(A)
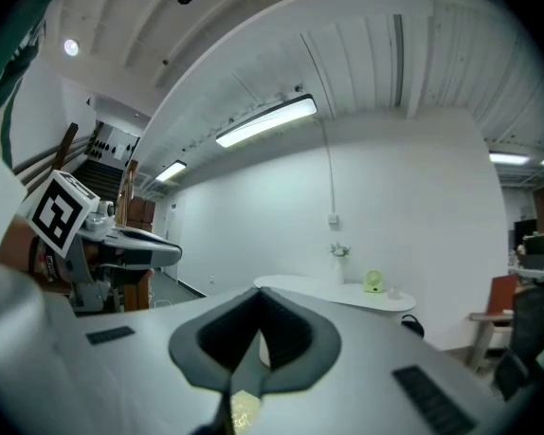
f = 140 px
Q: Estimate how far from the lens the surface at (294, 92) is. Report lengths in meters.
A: 1.28 m or so.
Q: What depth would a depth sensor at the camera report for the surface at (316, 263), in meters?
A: Looks like 1.42 m.
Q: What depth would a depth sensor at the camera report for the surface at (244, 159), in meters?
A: Depth: 2.25 m.
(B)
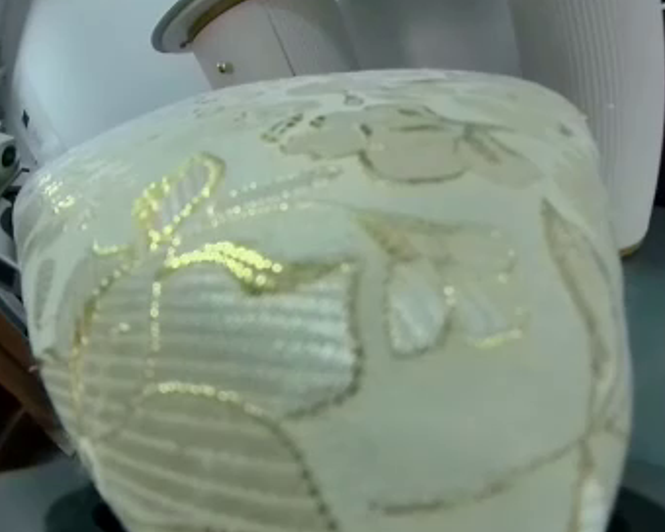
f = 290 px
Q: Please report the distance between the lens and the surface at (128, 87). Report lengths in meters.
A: 1.12 m, roughly.
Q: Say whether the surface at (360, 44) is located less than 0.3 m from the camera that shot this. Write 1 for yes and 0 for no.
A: 0
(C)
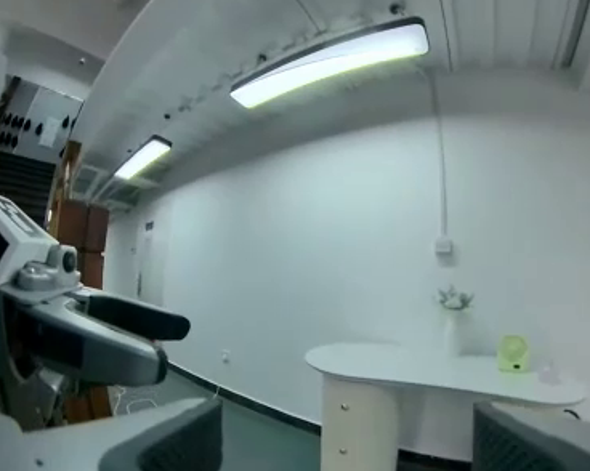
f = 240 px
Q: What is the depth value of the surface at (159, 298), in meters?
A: I'd estimate 3.16 m.
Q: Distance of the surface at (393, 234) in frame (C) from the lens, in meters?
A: Depth: 1.42 m.
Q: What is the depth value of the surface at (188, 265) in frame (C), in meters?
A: About 2.77 m.
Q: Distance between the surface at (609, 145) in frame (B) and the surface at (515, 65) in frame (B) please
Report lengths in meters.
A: approx 0.28 m
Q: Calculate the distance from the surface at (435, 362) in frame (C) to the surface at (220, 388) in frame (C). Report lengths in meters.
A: 2.05 m or so.
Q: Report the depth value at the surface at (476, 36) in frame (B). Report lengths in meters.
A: About 0.49 m.
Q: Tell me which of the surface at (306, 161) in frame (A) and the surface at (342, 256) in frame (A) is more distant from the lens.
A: The surface at (306, 161) in frame (A), it's more distant.
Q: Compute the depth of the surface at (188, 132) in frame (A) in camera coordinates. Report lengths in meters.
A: That's 1.87 m.
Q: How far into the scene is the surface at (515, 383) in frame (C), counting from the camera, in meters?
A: I'd estimate 0.54 m.
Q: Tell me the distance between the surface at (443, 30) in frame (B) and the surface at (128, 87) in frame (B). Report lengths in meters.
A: Close to 1.35 m.
